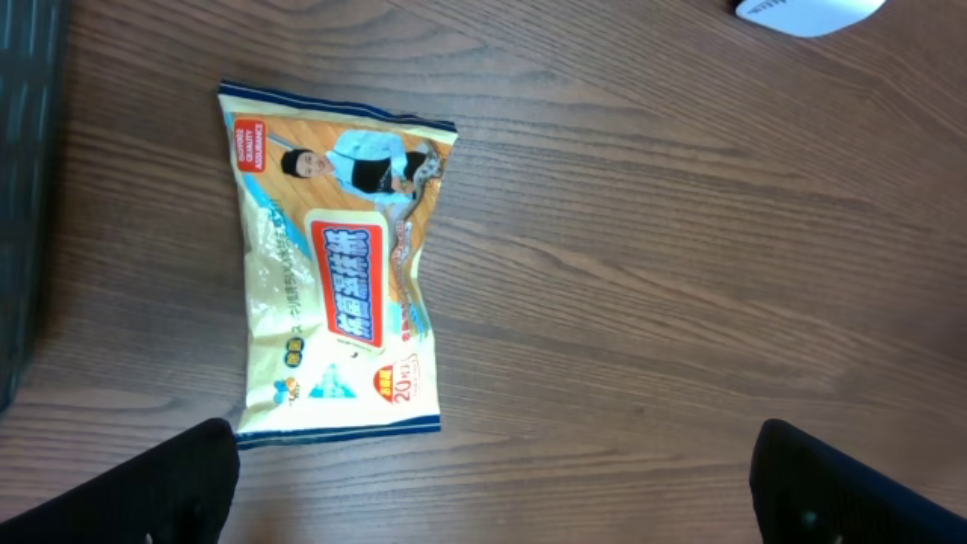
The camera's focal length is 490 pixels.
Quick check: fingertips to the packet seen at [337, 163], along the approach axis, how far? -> ~8.1 inches
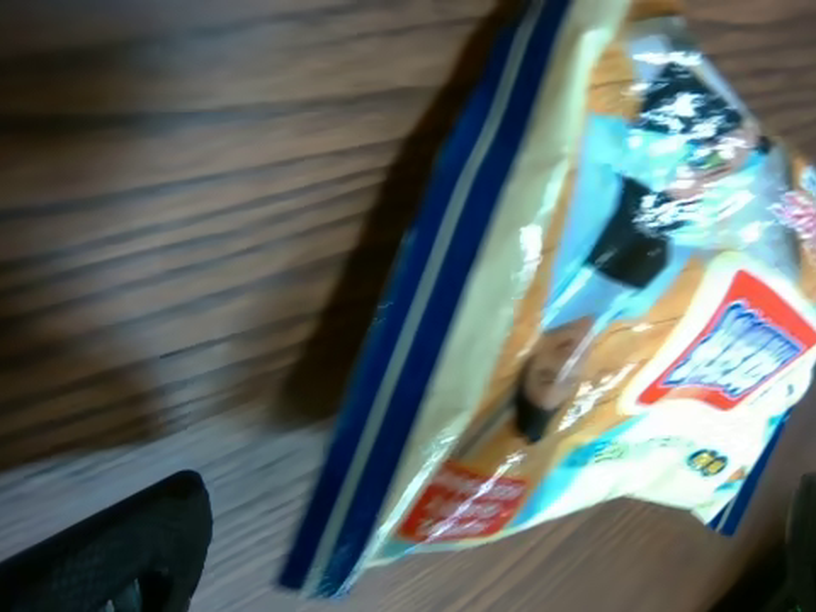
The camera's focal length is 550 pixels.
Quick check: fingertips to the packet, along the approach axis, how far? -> ~1.3 inches
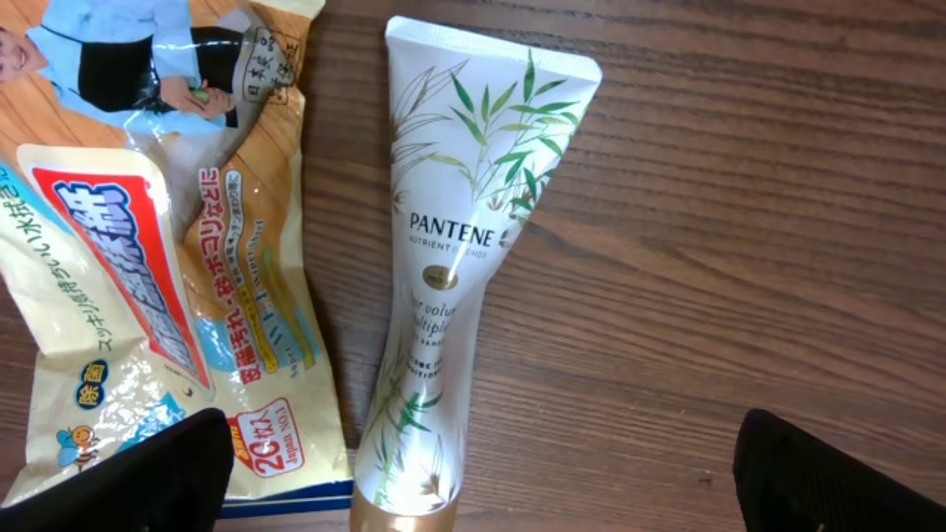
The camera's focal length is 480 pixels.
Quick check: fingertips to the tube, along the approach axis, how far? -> ~4.0 inches
